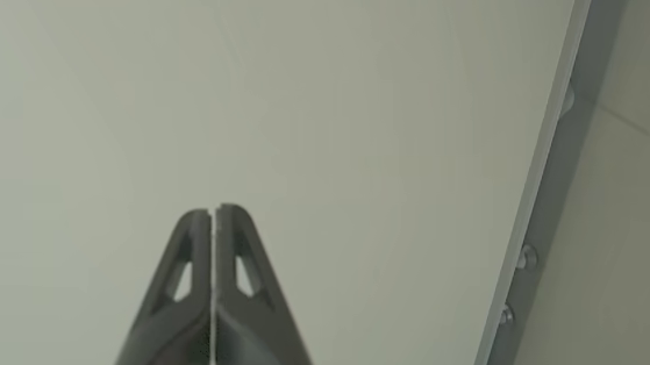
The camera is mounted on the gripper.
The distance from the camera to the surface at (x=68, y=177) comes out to 0.657 m.
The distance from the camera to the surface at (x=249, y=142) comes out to 0.698 m.
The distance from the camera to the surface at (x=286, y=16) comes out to 0.643 m.
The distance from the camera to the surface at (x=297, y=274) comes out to 0.799 m.
